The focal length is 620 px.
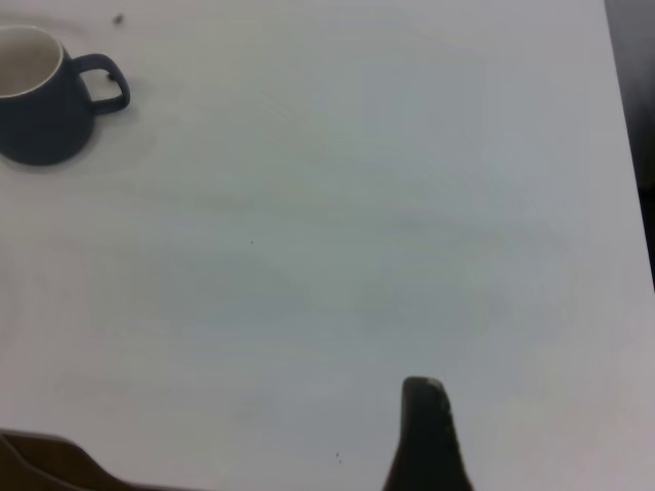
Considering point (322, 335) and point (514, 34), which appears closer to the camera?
point (322, 335)

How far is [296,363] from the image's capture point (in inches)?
18.82

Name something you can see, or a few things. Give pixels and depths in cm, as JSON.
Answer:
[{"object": "cup", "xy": [41, 101], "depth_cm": 49.0}]

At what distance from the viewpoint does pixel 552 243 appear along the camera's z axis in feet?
1.769

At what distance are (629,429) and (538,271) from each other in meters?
0.138

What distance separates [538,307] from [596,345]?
0.051 metres

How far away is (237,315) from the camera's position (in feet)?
1.623

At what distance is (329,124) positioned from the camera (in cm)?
59.0

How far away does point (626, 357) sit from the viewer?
493 millimetres

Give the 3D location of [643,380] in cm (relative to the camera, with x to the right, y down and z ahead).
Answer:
(24.8, 10.0, 48.5)

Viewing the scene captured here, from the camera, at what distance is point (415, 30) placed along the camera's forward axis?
2.142 ft

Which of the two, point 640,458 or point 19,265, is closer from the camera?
point 640,458

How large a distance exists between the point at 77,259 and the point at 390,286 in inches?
10.12

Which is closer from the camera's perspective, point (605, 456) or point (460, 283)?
point (605, 456)

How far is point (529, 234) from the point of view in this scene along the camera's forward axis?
1.780 ft

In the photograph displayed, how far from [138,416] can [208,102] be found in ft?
0.978

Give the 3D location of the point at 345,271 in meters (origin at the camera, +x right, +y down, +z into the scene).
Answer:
(0.020, 0.017, 0.518)

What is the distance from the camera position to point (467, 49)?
2.112ft
